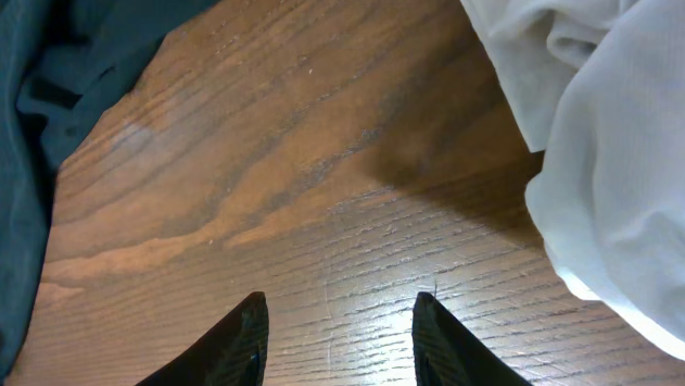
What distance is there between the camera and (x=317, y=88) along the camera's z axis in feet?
0.479

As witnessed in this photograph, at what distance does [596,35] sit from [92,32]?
0.783ft

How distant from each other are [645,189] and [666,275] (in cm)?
2.0

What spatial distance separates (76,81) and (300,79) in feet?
0.507

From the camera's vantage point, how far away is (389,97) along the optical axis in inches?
5.25

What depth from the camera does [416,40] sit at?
12.7 cm

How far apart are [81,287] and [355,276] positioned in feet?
0.684

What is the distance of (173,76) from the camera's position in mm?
181

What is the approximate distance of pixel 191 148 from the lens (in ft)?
0.592

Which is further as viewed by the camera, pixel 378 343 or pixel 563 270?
pixel 378 343

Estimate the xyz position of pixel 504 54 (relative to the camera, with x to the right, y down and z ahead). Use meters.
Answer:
(0.050, -0.043, 0.109)

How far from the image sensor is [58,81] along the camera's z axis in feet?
0.698

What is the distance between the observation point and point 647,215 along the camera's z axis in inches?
2.76

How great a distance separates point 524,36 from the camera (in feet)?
0.328

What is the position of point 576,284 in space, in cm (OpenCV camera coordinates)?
(6.8, 2.6, 10.2)

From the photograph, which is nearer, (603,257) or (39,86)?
(603,257)

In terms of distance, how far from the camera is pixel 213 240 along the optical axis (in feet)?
0.594

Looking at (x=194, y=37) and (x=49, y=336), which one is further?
(x=49, y=336)

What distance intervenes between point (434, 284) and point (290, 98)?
9.7 cm

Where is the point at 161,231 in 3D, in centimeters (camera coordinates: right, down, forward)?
(-10.2, 2.1, 19.8)

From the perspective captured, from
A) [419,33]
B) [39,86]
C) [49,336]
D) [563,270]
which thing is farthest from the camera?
[49,336]

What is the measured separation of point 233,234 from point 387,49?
11.1cm

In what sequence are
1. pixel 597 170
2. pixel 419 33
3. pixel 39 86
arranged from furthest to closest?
pixel 39 86, pixel 419 33, pixel 597 170
